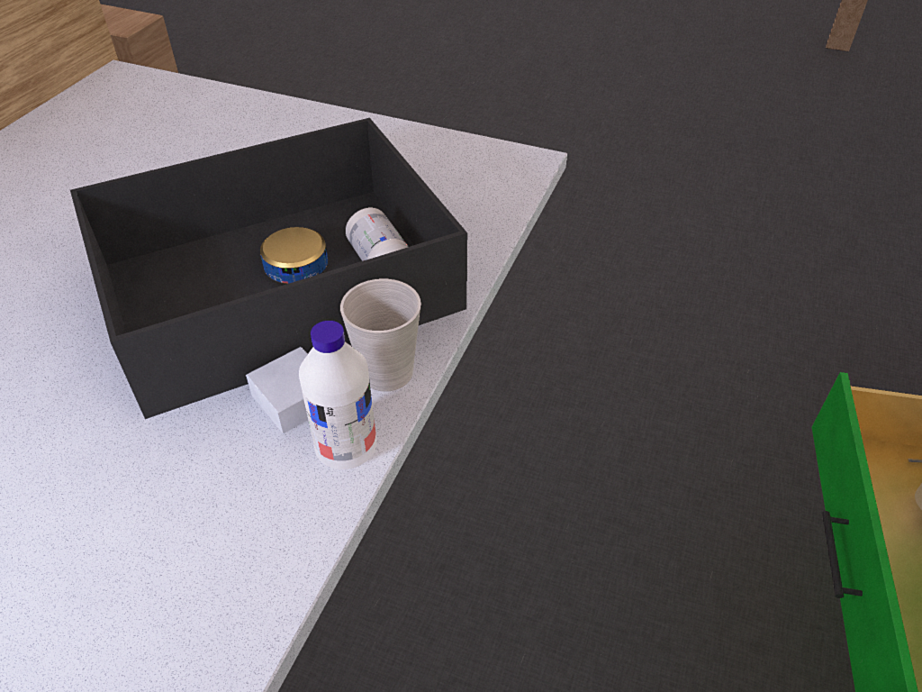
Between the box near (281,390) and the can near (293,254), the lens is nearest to the box.
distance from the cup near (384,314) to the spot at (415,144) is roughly 0.478 metres
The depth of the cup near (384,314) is 0.883 metres.
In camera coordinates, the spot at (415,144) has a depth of 1.260 metres.
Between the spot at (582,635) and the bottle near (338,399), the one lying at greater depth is the spot at (582,635).
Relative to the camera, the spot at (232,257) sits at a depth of 1.047 metres.
